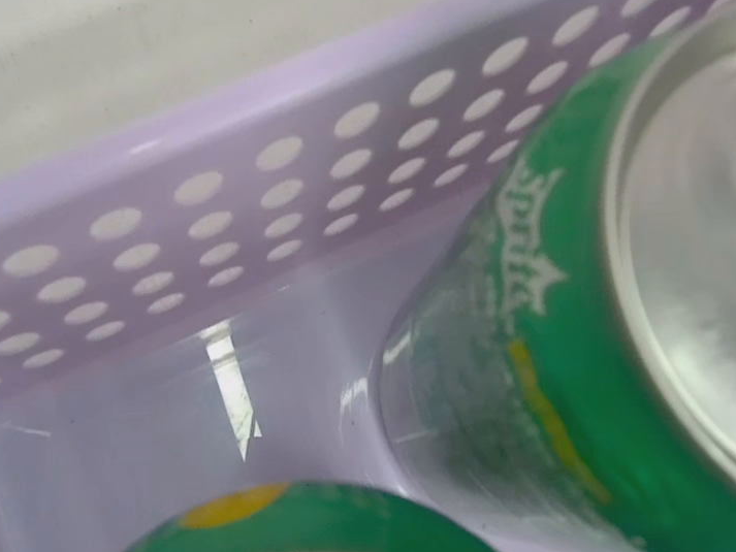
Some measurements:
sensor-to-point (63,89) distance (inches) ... 7.5
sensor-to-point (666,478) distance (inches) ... 2.9
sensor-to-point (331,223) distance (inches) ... 6.5
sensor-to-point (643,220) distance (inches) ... 2.9
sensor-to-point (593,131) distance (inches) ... 3.1
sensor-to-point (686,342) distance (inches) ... 2.8
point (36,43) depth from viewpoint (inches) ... 7.6
